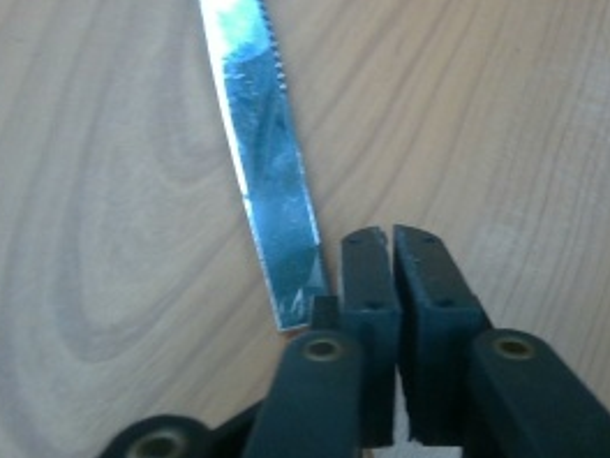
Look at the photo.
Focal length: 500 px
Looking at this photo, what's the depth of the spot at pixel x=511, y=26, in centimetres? 12.9 cm
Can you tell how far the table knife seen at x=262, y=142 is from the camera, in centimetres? 12.2 cm
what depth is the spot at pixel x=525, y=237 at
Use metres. 0.124 m
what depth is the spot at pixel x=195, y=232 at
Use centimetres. 12.1 cm
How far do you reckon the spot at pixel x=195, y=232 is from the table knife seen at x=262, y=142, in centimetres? 2.7 cm
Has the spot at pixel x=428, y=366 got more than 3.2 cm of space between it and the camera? yes
